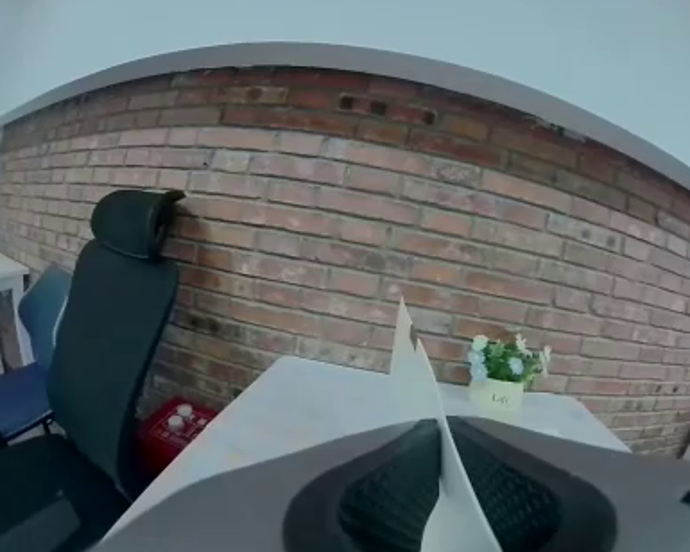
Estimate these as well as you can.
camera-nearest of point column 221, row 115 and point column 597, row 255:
point column 597, row 255
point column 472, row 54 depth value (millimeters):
394
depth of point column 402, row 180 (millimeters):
585
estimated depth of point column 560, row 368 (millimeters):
533
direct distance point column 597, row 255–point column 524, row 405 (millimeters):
434
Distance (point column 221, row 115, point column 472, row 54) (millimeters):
612
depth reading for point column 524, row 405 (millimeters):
500
